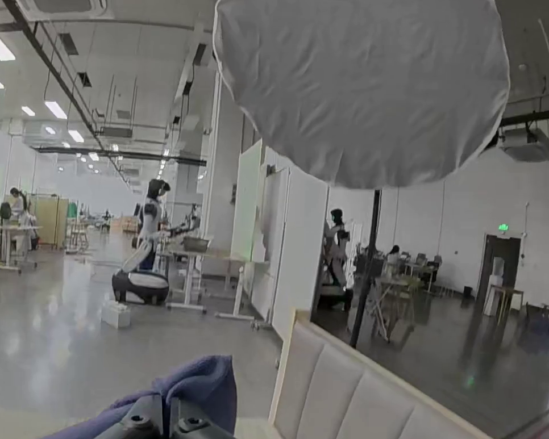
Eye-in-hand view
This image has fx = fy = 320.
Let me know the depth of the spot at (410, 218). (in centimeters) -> About 923.3 cm
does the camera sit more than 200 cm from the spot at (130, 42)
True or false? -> True
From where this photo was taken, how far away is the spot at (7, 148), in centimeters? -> About 557.5 cm
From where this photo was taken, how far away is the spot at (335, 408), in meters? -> About 0.677 m
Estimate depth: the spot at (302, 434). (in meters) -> About 0.757 m
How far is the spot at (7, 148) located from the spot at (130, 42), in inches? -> About 149.2 in
